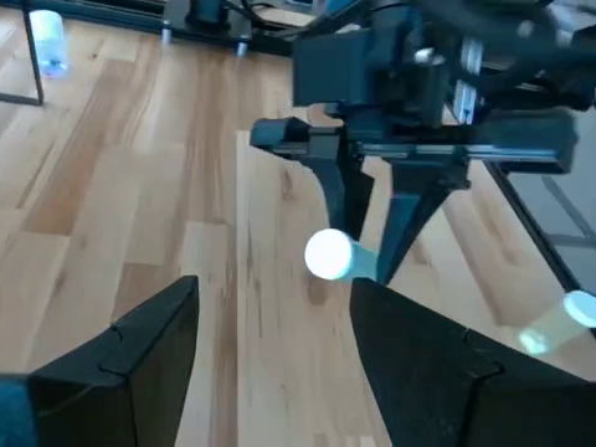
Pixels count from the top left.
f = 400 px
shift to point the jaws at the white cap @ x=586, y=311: Right by 228 millimeters / down by 95 millimeters
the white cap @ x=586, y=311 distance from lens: 278 millimeters
